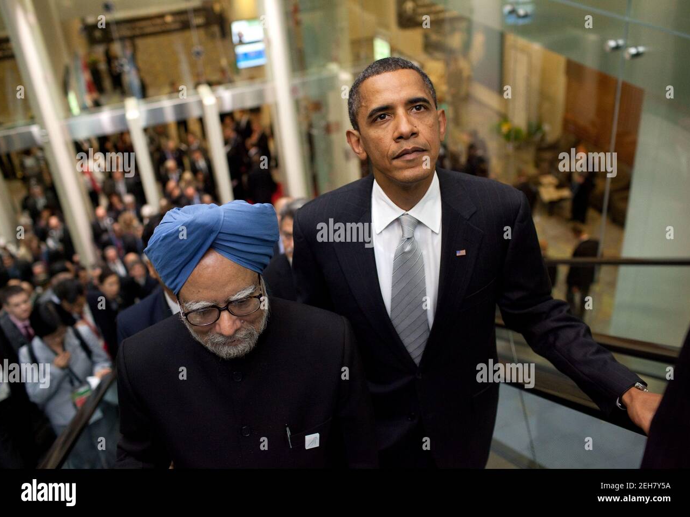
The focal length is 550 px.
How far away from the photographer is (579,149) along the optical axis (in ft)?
22.5

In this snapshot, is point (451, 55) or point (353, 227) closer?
point (353, 227)

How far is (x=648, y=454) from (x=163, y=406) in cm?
128

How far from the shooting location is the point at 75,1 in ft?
43.4

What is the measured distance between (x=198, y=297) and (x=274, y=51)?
11527 mm

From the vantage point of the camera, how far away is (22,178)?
497 inches

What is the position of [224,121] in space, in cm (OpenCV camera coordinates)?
(-307, -349, 1396)

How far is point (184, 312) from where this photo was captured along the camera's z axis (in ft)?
4.76

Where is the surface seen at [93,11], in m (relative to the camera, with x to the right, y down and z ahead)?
(-6.26, -6.16, 13.63)

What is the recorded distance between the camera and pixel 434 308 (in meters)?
1.85

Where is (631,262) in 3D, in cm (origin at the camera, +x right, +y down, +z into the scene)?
(216, 3, 411)

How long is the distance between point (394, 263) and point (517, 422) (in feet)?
4.75

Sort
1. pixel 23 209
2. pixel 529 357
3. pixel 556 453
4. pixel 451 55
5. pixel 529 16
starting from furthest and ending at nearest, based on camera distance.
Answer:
pixel 23 209 > pixel 451 55 > pixel 529 16 > pixel 529 357 > pixel 556 453

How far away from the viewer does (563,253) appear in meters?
7.76

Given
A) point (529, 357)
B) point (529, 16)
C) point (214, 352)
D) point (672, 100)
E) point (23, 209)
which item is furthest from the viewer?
point (23, 209)

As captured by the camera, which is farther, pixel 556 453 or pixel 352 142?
pixel 556 453

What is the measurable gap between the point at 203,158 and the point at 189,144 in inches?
28.1

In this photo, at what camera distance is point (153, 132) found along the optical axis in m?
13.9

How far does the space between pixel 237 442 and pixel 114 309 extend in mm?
4491

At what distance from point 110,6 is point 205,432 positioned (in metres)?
14.4

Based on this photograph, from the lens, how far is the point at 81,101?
1252 cm

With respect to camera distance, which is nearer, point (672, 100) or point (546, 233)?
point (672, 100)

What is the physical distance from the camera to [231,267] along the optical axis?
1409 mm
